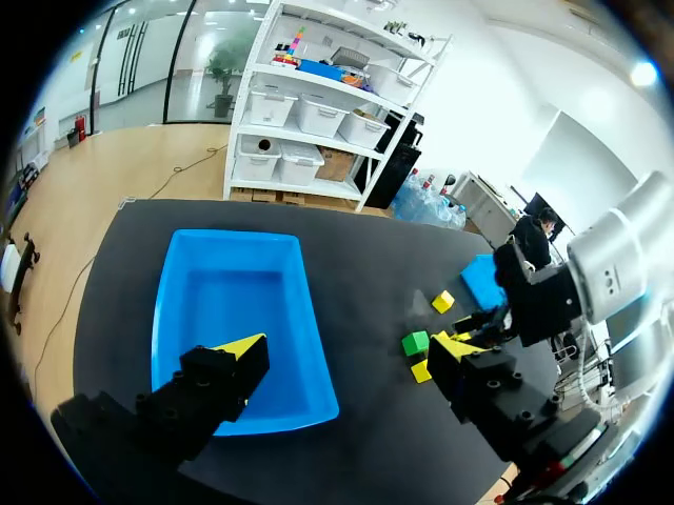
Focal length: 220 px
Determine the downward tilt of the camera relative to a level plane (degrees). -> 42°
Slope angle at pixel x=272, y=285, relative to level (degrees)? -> 1°
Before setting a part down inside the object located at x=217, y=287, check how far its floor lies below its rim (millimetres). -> 67 millimeters
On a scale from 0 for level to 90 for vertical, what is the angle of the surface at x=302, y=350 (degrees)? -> 85°
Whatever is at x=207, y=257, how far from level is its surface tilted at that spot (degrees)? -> 87°
